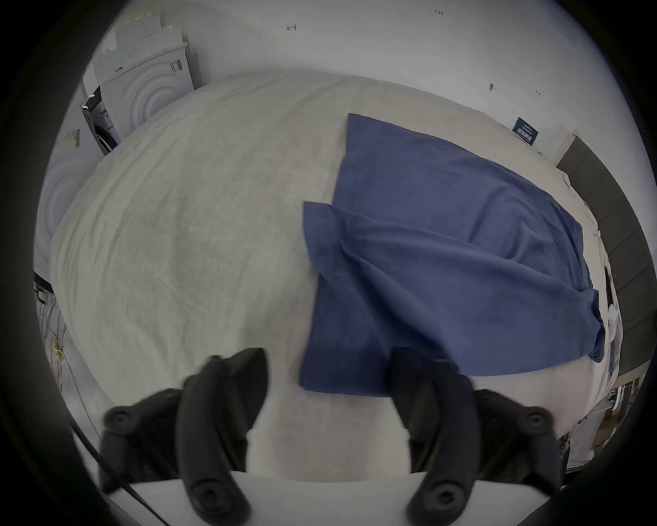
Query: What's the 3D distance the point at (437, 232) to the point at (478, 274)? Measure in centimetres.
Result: approx. 5.7 centimeters
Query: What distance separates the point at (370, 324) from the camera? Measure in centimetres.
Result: approx. 13.2 centimeters
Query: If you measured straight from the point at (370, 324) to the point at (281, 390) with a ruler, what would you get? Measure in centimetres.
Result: approx. 7.8 centimeters
